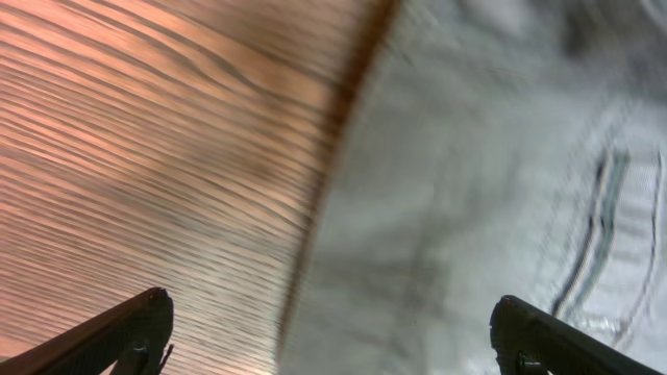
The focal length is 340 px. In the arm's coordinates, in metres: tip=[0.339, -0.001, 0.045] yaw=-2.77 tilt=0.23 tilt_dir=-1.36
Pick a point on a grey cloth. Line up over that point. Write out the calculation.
Grey cloth: pixel (501, 114)
Going straight down, the gripper lands at: (328, 237)
Offset right in the image ≈ 0.070 m
Offset up in the image ≈ 0.053 m
Image right, in the arm's axes = (cos(yaw), sin(yaw)) = (cos(-2.77), sin(-2.77)) = (-0.932, -0.363)
Image up, in the arm's axes = (-sin(yaw), cos(yaw)) = (0.363, -0.932)
Move = offset right × image right + offset up × image up = 0.070 × (-0.932, -0.363) + 0.053 × (0.363, -0.932) = (-0.046, -0.075) m
Goal = tip + move = (0.339, -0.001) + (-0.046, -0.075) = (0.293, -0.076) m
Length of the move = √((-0.046)² + (-0.075)²) = 0.088 m
Lined up already (within 0.02 m)? 0.088 ≥ 0.02, so no
